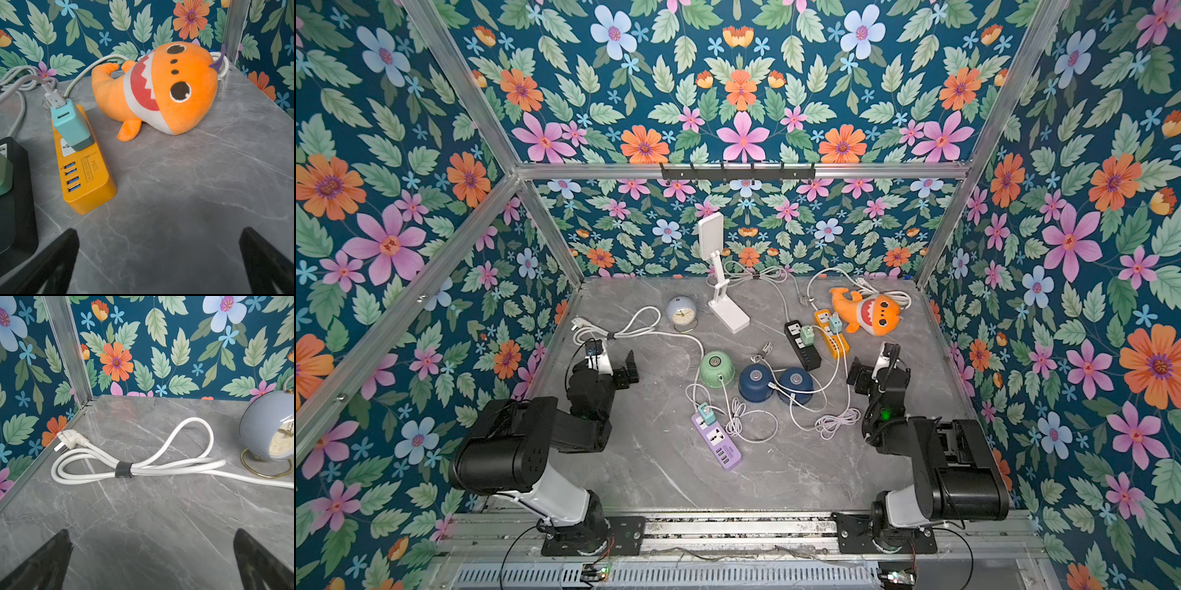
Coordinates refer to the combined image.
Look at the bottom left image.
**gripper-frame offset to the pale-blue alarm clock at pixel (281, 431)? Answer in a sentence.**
Expressed in the hand's own frame, the displacement to the pale-blue alarm clock at pixel (281, 431) is 0.157 m right, 0.009 m up and 0.126 m forward.

